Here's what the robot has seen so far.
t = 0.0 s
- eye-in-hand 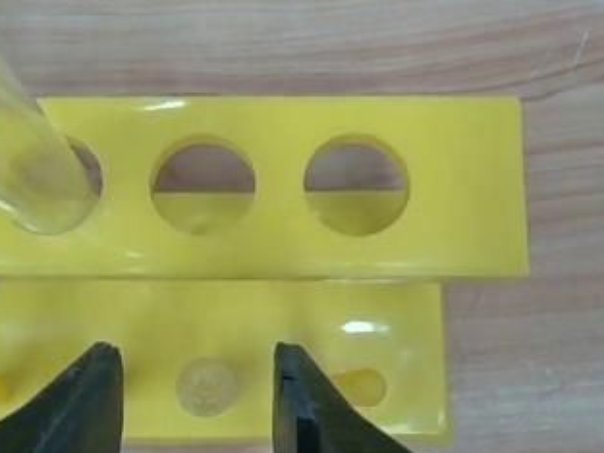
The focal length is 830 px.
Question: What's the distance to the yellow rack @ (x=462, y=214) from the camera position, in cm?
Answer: Approximately 17.2 cm

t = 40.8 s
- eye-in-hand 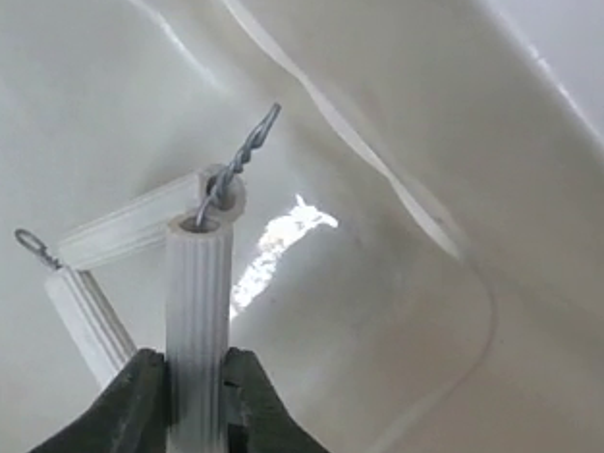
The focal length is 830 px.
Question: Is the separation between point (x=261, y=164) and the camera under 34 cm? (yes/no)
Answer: Yes

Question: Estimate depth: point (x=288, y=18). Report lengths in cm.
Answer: Approximately 21.9 cm

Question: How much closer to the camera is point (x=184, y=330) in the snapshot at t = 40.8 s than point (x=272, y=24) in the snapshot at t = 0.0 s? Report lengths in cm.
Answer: 14.8 cm

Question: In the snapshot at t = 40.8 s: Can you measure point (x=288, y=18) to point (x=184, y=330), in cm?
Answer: Approximately 11.4 cm

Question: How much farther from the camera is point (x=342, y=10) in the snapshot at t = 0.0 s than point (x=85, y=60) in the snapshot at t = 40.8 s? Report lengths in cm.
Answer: 6.2 cm

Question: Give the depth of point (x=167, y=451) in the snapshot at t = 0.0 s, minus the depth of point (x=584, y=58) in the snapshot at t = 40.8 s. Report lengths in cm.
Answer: 14.3 cm

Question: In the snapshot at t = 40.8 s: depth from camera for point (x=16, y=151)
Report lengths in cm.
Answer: Approximately 22.0 cm

